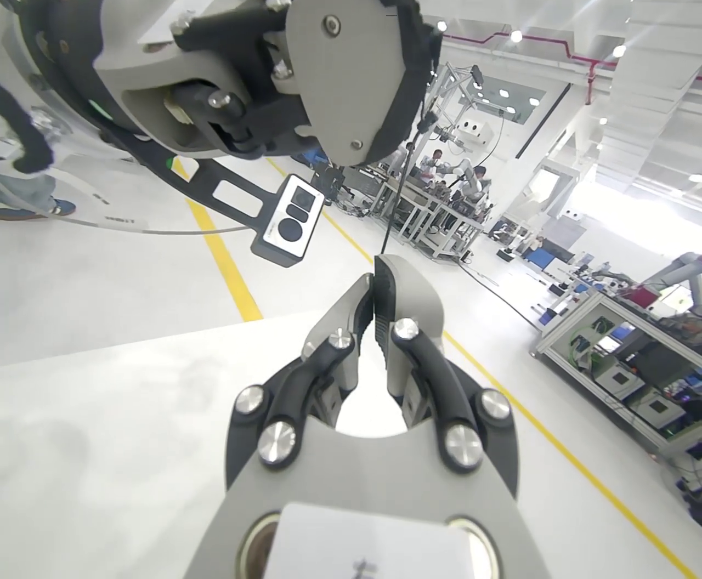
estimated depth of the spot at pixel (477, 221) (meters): 4.0
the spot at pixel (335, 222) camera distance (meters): 3.1
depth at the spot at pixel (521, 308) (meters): 4.1
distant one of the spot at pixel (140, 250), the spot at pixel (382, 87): spot at pixel (140, 250)
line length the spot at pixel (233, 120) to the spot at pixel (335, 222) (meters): 3.1
